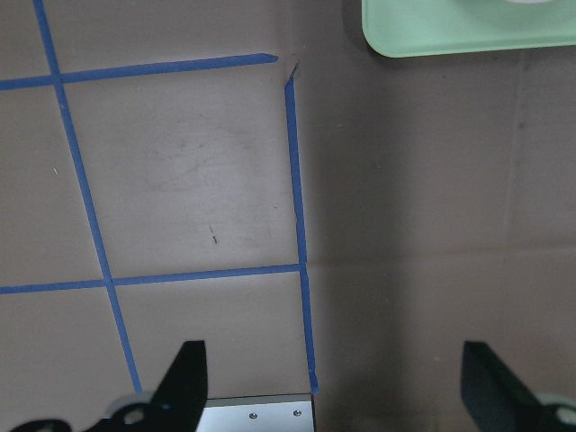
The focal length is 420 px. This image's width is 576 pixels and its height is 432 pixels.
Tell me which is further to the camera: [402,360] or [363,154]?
[402,360]

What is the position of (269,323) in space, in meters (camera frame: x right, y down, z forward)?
(-0.026, 0.135, 0.530)

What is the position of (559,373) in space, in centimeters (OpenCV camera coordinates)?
(35.7, 20.6, 55.1)

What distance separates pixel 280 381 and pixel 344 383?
0.086 meters

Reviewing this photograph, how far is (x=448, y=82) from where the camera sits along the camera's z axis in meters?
0.433

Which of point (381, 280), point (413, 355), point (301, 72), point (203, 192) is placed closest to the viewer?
point (301, 72)

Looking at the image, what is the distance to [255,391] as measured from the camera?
1.853 feet

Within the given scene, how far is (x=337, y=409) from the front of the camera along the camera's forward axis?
574 millimetres

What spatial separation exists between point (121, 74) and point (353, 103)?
0.243m

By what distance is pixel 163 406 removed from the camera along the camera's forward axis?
0.111m

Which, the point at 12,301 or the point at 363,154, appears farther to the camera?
the point at 12,301

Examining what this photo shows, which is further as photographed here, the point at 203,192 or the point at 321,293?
the point at 321,293

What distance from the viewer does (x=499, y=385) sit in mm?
118

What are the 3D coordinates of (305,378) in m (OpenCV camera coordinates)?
(0.020, 0.215, 0.557)

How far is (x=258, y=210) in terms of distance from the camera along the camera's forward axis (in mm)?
481

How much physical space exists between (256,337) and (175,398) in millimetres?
436

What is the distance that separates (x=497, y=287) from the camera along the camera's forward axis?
510 mm

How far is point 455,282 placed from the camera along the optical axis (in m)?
0.508

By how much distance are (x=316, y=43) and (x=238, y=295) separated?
30.3cm

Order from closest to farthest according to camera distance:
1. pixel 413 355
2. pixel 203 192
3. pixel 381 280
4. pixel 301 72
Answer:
pixel 301 72
pixel 203 192
pixel 381 280
pixel 413 355

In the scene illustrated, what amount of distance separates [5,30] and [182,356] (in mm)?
450

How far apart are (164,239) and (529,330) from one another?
470mm

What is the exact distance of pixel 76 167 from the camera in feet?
1.530
